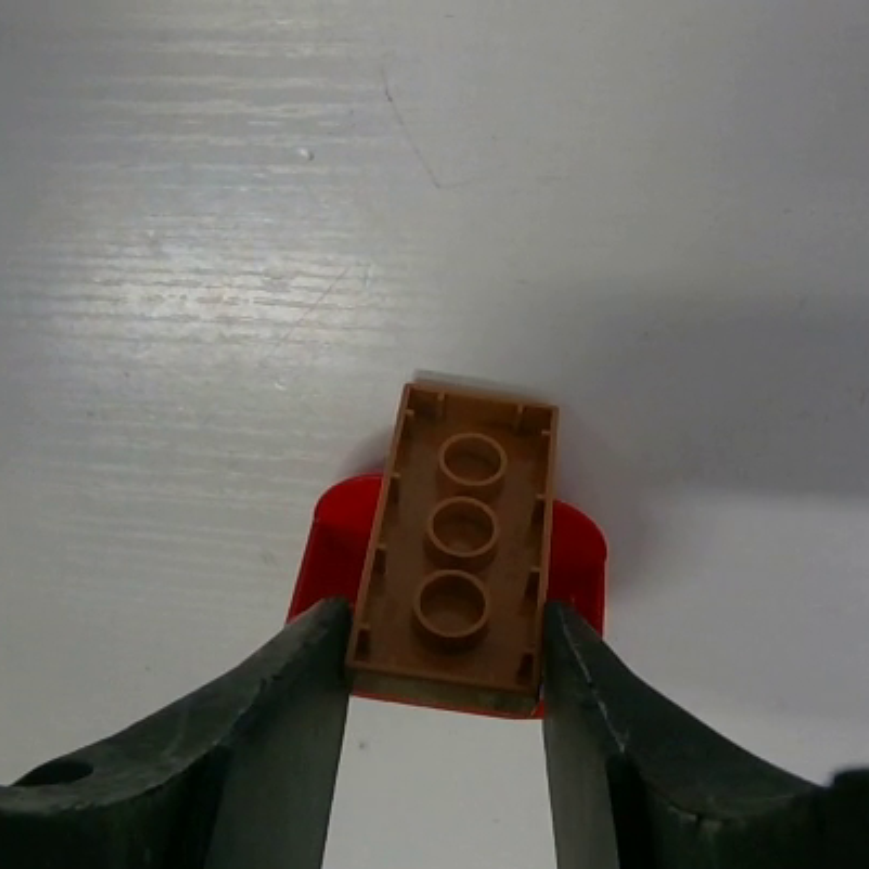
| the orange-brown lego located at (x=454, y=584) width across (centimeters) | 3.2 |
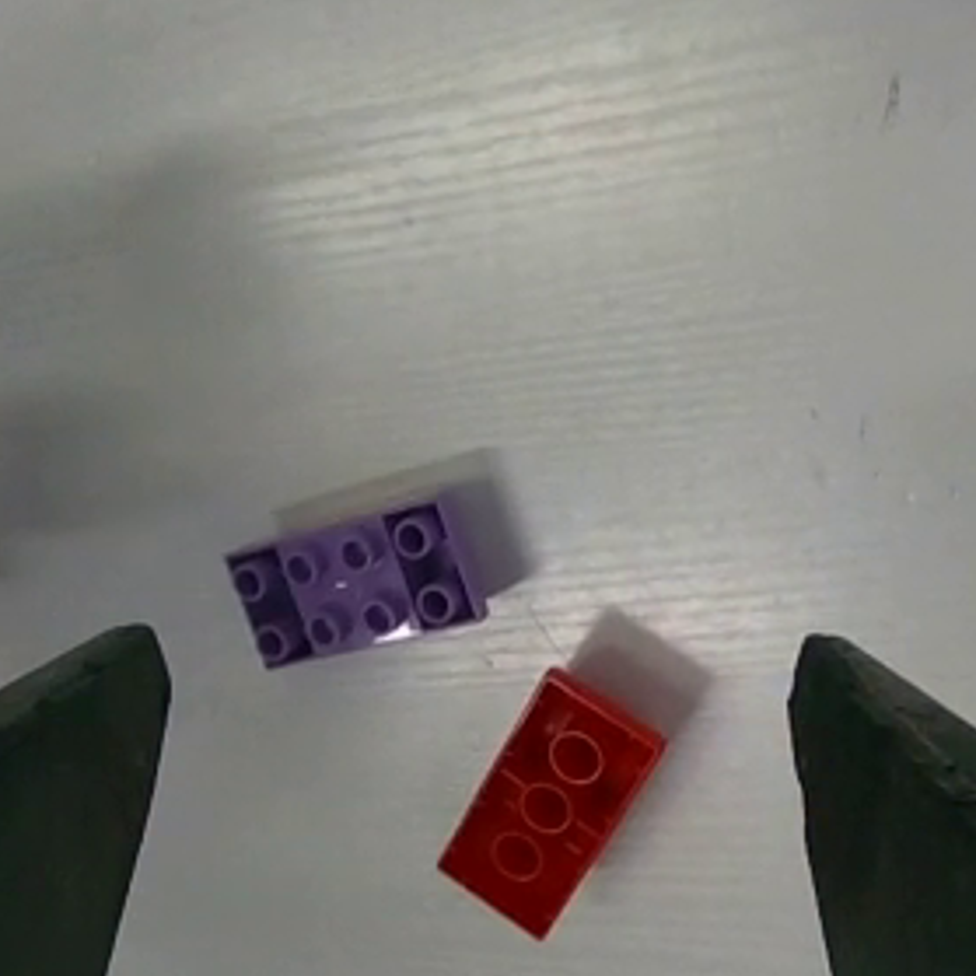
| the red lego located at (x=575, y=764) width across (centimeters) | 3.1 |
